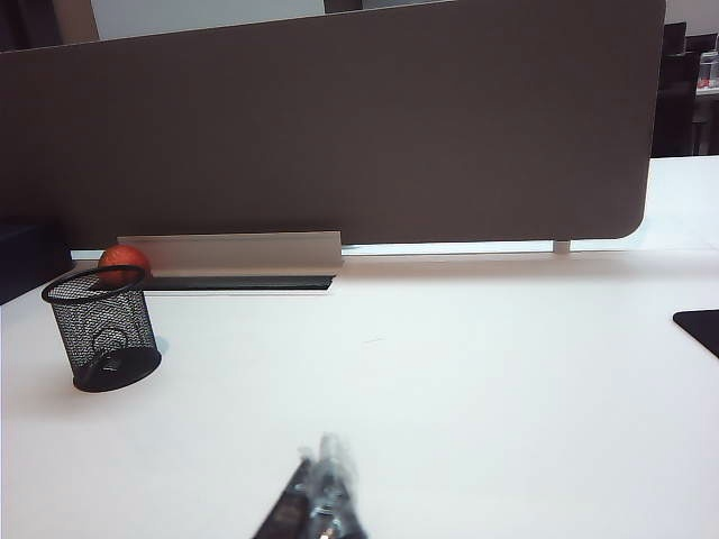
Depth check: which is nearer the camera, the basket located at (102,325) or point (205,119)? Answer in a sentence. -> In the comparison between the basket located at (102,325) and point (205,119), the closer to the camera is the basket located at (102,325).
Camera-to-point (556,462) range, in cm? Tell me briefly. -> The camera sees point (556,462) at a depth of 35.6 cm.
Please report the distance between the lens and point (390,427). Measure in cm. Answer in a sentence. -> Seen from the camera, point (390,427) lies at a depth of 40.5 cm.
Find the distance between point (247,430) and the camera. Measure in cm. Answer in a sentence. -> From where the picture was taken, point (247,430) is about 41.6 cm away.
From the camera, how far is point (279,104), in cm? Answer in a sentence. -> By my estimate, point (279,104) is 72.3 cm from the camera.
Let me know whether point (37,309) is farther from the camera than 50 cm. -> Yes.
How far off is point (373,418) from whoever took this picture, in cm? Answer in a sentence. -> The distance between the camera and point (373,418) comes out to 41.8 cm.
